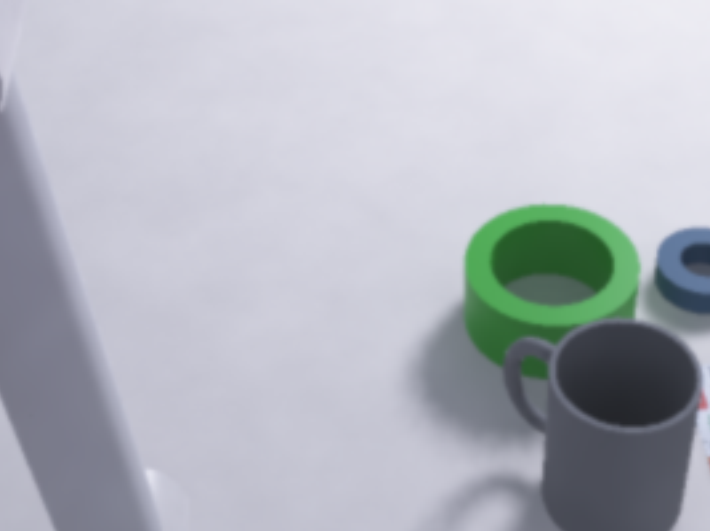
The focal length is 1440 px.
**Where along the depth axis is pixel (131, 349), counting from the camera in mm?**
approx. 909 mm

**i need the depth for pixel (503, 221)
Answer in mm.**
approx. 907 mm

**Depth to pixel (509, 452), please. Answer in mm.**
approx. 836 mm

